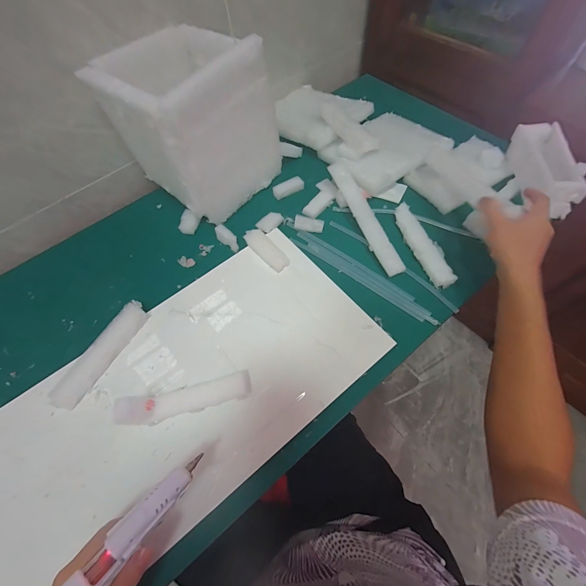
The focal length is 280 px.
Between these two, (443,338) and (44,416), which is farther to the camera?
(443,338)

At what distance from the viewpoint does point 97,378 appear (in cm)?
42.0

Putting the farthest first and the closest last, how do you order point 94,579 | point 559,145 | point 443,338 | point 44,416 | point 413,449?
point 443,338 → point 413,449 → point 559,145 → point 44,416 → point 94,579

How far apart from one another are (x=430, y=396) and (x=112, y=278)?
1128 millimetres

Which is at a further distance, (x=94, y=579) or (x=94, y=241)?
(x=94, y=241)

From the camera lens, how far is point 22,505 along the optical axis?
356 mm

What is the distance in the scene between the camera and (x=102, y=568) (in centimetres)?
24.4

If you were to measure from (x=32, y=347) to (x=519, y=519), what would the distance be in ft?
2.217

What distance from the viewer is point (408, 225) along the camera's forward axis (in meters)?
0.509

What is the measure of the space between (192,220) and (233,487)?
1.478ft

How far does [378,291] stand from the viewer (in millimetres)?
469

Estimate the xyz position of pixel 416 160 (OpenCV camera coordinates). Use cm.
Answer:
(24.3, -26.1, 55.0)

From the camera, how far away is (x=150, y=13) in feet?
1.576

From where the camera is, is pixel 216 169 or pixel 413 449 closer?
pixel 216 169

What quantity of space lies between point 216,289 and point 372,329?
0.266 meters

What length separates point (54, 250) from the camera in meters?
0.561

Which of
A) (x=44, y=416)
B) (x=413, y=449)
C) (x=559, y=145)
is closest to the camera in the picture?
(x=44, y=416)

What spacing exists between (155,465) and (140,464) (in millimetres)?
20

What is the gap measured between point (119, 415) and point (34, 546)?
18.1 cm

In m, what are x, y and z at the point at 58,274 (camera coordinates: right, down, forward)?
(-0.444, -0.034, 0.530)

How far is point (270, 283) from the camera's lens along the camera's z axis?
48.1cm

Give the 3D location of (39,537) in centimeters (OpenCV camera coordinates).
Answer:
(-30.6, 29.5, 33.7)

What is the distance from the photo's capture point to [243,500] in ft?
1.132
